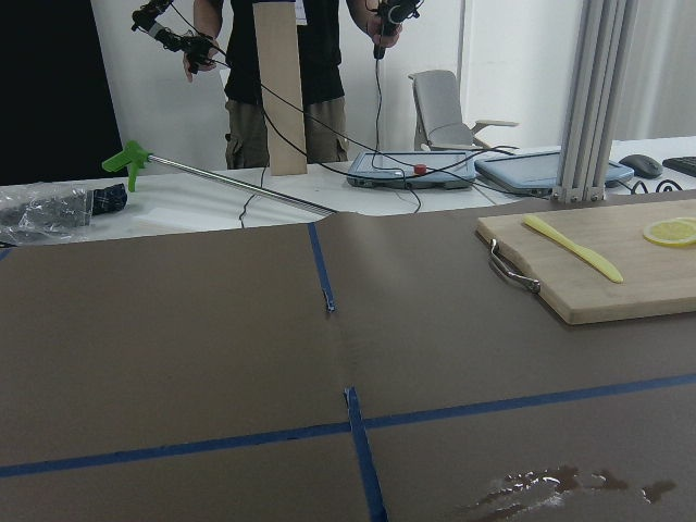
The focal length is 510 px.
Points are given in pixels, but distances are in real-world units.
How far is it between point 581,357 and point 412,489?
0.202 meters

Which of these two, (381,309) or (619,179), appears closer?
(381,309)

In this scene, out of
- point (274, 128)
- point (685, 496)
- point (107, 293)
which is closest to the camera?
point (685, 496)

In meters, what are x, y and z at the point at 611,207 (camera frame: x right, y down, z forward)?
(0.356, -0.077, 0.684)

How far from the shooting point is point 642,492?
30.5 cm

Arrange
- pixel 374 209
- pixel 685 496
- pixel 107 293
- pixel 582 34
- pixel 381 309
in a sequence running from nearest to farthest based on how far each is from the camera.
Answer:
pixel 685 496, pixel 381 309, pixel 107 293, pixel 582 34, pixel 374 209

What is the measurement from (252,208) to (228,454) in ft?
2.592

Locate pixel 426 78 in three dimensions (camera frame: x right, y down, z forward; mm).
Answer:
(330, -780, 2132)

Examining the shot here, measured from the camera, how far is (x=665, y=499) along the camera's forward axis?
0.985 ft

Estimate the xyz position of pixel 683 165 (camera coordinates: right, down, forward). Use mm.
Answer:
(808, -236, 1214)

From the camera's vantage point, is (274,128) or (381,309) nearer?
(381,309)

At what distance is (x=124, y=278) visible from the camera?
1.911 ft

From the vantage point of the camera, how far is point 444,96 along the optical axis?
2249 mm

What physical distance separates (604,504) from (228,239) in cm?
51.9

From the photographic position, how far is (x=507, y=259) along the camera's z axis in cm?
58.2

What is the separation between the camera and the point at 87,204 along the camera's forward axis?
0.998 metres

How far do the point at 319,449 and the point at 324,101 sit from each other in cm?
143.5

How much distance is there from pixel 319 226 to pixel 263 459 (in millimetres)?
402

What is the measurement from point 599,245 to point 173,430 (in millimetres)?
485

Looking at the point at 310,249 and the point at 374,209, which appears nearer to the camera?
the point at 310,249

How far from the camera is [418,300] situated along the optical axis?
20.35 inches

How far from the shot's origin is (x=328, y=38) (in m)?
1.578

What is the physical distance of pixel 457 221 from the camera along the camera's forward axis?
706 mm
